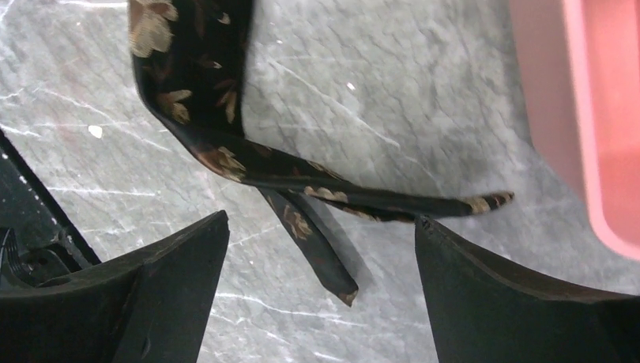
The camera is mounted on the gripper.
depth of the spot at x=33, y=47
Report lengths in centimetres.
The camera is 23cm from the spot at x=33, y=47.
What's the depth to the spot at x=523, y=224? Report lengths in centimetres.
I'd say 22cm.
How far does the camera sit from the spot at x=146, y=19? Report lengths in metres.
I'd say 0.15m.
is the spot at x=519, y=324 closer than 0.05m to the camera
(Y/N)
N
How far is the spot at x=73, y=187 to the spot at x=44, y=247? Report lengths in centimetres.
About 7cm apart.
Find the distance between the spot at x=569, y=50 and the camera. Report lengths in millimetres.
Estimated at 107mm.
